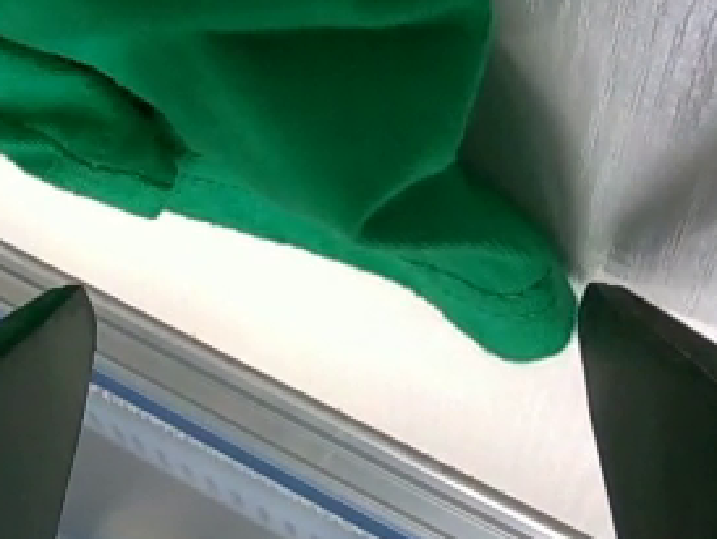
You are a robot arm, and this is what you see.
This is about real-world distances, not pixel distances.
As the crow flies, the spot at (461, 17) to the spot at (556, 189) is 4.2 cm.
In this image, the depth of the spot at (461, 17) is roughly 11.1 cm.
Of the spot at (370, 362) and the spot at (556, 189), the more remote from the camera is the spot at (370, 362).
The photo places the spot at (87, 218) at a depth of 24.6 cm.
